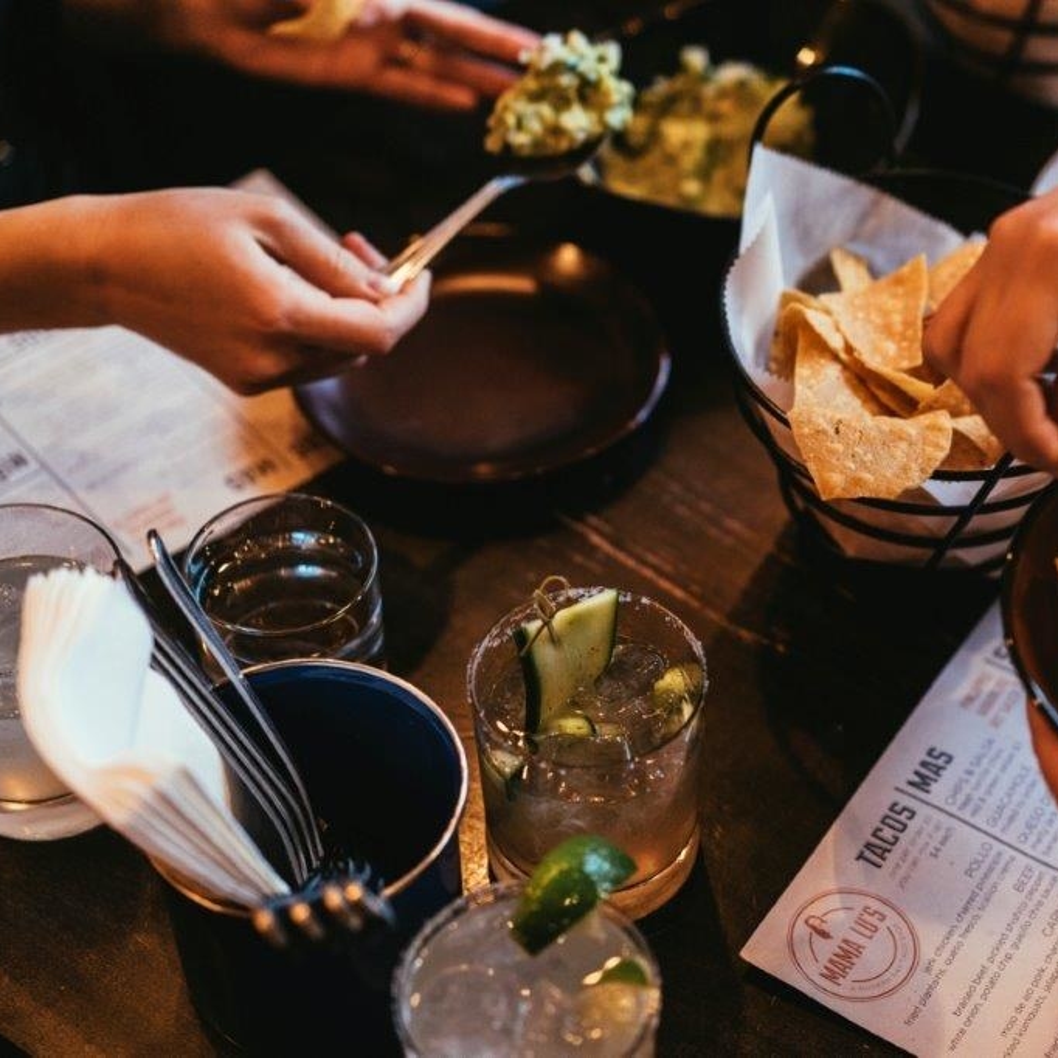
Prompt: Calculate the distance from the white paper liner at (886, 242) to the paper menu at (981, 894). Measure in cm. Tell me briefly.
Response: The distance is about 27.9 centimetres.

